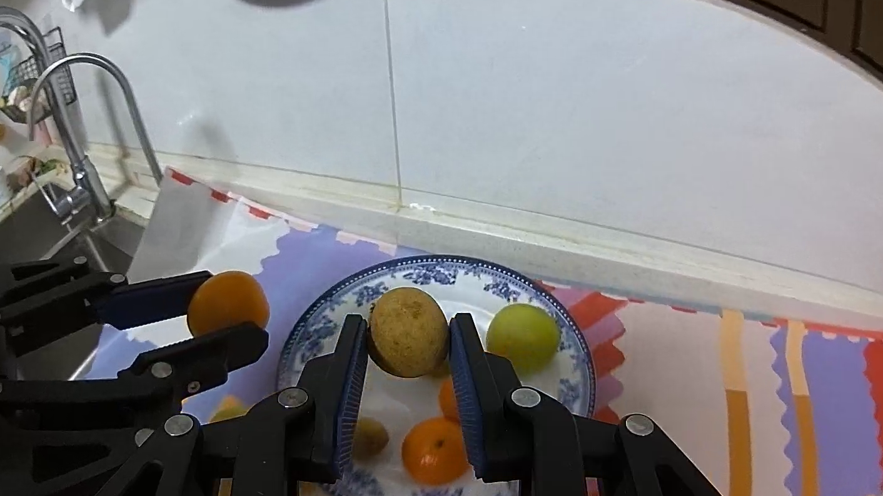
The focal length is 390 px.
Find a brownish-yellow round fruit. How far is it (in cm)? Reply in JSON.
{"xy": [409, 332], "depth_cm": 10.7}
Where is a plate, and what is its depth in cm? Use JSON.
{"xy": [340, 298], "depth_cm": 29.9}
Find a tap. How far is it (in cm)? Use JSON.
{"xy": [84, 167], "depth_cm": 42.2}
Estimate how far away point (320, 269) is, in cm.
34.1
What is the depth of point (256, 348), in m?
0.136
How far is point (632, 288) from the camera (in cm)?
27.8
